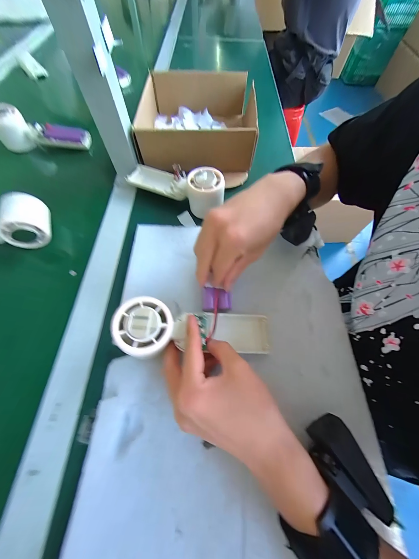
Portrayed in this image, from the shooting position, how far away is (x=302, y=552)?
0.443ft

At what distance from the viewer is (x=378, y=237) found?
218 mm

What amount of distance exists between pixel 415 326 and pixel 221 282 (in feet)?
0.660

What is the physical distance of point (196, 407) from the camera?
15.3 cm

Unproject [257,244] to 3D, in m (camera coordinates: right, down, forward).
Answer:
(0.047, -0.035, 0.198)

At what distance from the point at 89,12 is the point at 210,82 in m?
0.265

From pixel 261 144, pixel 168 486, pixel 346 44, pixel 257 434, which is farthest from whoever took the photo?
pixel 346 44

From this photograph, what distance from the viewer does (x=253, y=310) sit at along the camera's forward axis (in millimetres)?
259

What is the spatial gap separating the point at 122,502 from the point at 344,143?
1.534 feet

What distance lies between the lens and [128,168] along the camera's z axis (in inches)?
14.20

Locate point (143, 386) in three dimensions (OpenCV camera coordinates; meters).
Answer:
(-0.072, 0.115, 0.217)

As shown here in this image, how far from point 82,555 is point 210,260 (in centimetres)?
26.3

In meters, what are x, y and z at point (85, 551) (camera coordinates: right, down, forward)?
(-0.099, 0.217, 0.161)

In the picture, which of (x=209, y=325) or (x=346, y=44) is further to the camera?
(x=346, y=44)

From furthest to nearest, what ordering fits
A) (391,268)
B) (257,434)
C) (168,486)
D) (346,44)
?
1. (346,44)
2. (391,268)
3. (168,486)
4. (257,434)

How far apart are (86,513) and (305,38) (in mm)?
1473

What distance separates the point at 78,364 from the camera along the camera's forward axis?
0.788 feet

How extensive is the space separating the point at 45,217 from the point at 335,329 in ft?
1.428

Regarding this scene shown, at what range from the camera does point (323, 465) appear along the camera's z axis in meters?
0.164

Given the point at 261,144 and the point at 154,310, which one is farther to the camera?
the point at 261,144

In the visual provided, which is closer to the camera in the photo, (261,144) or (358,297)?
(358,297)

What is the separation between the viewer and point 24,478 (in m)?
0.191

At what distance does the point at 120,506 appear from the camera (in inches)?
6.91
